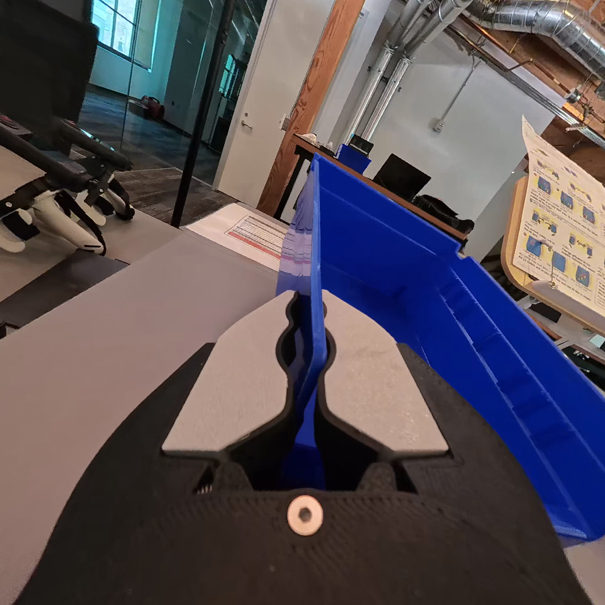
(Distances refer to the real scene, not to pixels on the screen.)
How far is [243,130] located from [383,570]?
4394 millimetres

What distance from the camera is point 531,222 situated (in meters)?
0.503

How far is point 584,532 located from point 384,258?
28.2 centimetres

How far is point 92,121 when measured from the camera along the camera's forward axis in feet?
12.440

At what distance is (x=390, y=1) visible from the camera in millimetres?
3163

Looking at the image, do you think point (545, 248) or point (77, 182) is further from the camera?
point (545, 248)

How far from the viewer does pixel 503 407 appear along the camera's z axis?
222 mm

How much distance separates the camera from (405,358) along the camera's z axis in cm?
8.7

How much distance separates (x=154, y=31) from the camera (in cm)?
468.3

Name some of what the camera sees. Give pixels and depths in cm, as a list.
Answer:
- blue box [427, 289]: 35.6 cm
- laminated sheet [258, 230]: 58.2 cm

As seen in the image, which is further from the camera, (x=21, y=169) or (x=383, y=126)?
(x=383, y=126)

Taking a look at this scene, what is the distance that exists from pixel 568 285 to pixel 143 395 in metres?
0.652

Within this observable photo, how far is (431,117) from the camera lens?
13.478 ft

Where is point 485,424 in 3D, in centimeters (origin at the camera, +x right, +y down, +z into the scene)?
(4.4, 2.9, 6.6)

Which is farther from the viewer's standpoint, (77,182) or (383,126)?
(383,126)

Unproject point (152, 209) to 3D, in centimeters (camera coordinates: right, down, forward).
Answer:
(-127.3, -77.7, 250.1)

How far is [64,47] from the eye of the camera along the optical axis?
69.4 centimetres

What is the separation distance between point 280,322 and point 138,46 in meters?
6.675
